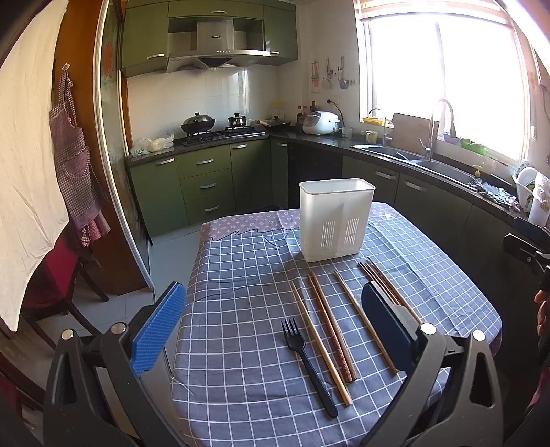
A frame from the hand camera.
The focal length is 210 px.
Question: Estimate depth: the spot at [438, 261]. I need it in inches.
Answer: 15.5

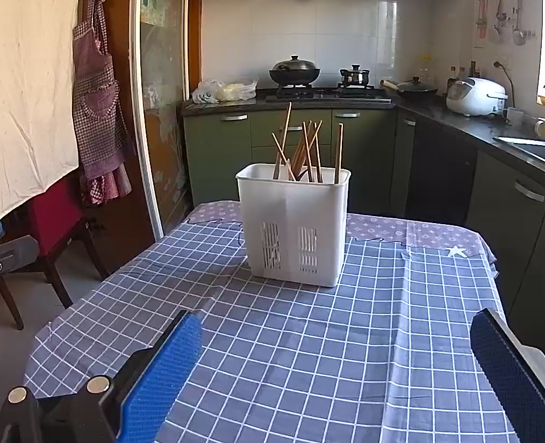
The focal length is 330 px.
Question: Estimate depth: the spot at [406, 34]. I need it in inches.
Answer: 80.1

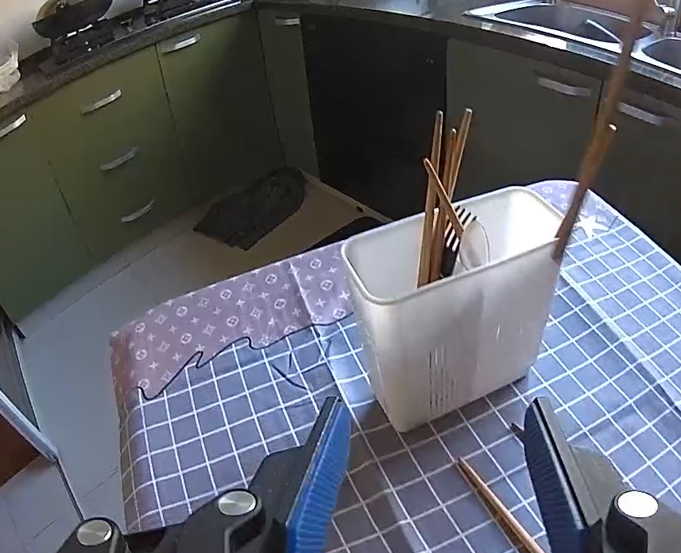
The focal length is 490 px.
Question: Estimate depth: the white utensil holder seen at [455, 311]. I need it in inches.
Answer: 11.3

